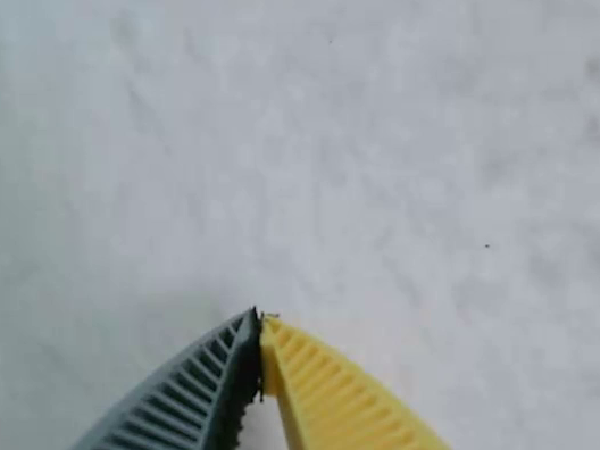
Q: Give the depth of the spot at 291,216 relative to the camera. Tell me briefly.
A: Estimated at 15.3cm.
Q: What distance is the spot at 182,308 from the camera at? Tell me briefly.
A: About 15.2cm from the camera.
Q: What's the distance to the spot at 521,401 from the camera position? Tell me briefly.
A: Close to 13.7cm.
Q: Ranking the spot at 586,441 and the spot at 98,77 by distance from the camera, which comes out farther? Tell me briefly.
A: The spot at 98,77, I'd say.
